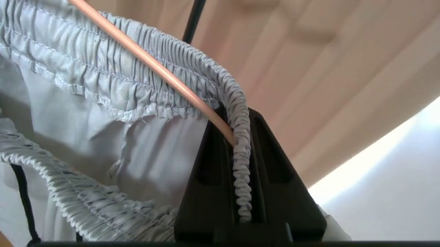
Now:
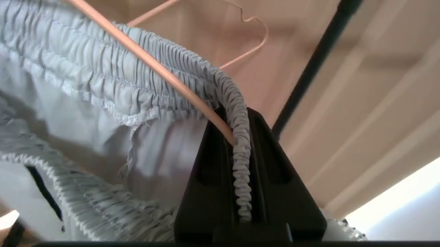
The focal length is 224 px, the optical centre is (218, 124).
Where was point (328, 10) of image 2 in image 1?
out of view
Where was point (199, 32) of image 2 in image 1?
out of view
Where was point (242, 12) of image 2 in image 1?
out of view
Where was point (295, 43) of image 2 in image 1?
out of view
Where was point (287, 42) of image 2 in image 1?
out of view
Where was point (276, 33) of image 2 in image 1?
out of view
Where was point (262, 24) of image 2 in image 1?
out of view
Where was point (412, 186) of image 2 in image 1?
[345, 176]
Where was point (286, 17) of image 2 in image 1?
out of view
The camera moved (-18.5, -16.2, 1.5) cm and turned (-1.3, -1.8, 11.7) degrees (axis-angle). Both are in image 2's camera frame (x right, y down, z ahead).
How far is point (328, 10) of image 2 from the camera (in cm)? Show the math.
Same point in image 1: out of view, so can't triangulate
Depth ≈ 46.8 cm
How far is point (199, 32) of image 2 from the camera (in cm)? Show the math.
Same point in image 1: out of view, so can't triangulate
Depth ≈ 47.3 cm
